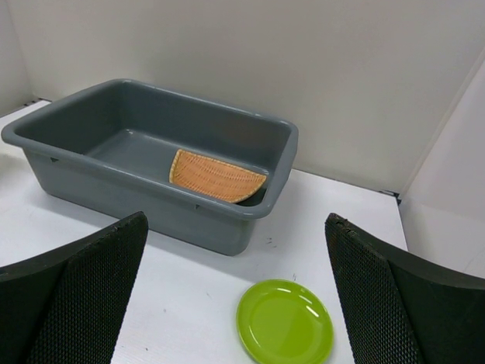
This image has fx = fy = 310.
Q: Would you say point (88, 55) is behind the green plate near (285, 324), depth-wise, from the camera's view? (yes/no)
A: yes
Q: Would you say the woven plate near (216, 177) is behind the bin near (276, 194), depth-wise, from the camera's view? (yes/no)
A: yes
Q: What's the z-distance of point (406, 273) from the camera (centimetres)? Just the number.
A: 7.5
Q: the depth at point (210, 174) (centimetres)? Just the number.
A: 72.4
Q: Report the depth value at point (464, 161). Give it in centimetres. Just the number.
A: 56.6
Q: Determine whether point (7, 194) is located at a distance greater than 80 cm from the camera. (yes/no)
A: no
